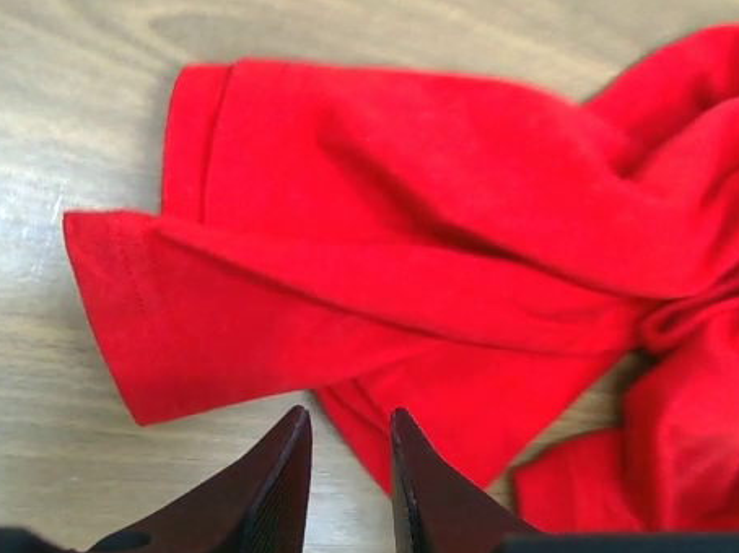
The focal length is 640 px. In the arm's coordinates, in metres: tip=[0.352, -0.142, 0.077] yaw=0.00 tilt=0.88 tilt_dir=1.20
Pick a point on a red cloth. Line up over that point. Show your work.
Red cloth: pixel (443, 246)
Where the gripper would land: (287, 394)
Error right in the picture ≈ 0.049 m
Error up in the picture ≈ 0.046 m
Picture right, in the arm's axes = (cos(yaw), sin(yaw)) = (cos(0.00), sin(0.00)) = (1.000, 0.000)
Picture up, in the arm's axes = (-sin(yaw), cos(yaw)) = (0.000, 1.000)
Move = error right · picture right + error up · picture up = 0.049 · (1.000, 0.000) + 0.046 · (0.000, 1.000) = (0.049, 0.046) m
New position = tip + move = (0.352, -0.142) + (0.049, 0.046) = (0.401, -0.096) m
Length of the move = √(0.049² + 0.046²) = 0.067 m
Lined up before moving (within 0.02 m)? 0.067 ≥ 0.02, so no
